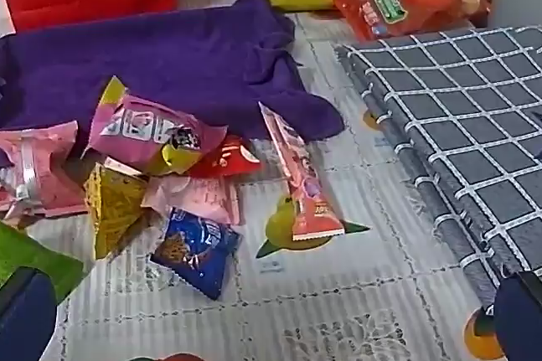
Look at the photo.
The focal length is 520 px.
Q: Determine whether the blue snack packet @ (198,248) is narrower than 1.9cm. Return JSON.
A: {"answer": false}
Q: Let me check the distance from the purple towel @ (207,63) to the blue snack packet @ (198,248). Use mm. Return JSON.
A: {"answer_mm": 273}
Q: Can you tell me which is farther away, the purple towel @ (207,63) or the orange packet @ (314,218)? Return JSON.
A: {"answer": "purple towel"}
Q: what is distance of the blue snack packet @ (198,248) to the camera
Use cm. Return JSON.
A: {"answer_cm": 34.9}
